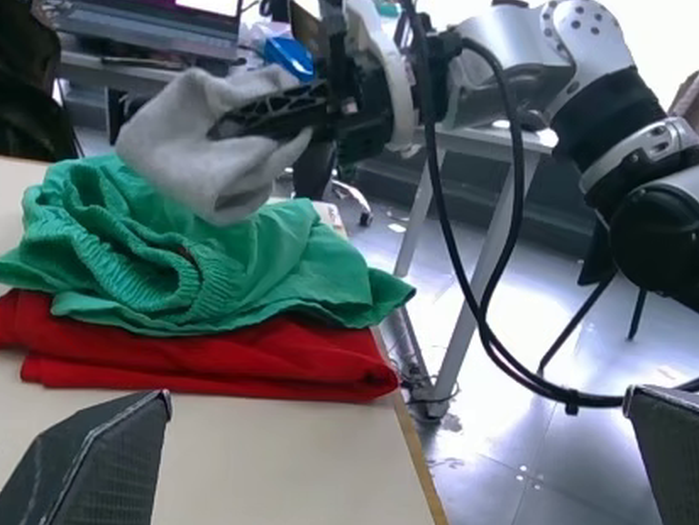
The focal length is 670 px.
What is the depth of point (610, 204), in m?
0.378
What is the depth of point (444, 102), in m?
0.368
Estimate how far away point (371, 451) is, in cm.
35.1
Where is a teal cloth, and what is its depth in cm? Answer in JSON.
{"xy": [126, 258], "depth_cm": 37.5}
